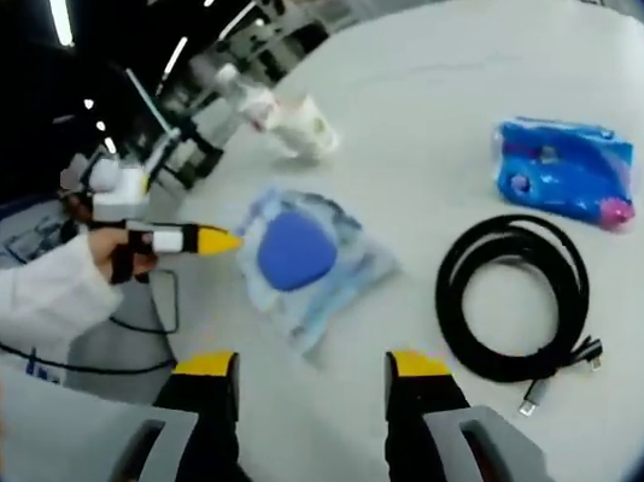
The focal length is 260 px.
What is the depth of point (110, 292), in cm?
23.4
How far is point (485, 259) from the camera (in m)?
0.136
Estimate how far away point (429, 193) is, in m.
0.200
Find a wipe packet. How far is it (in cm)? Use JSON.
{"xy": [300, 312], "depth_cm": 21.5}
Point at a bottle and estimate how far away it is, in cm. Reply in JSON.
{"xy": [247, 95], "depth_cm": 30.0}
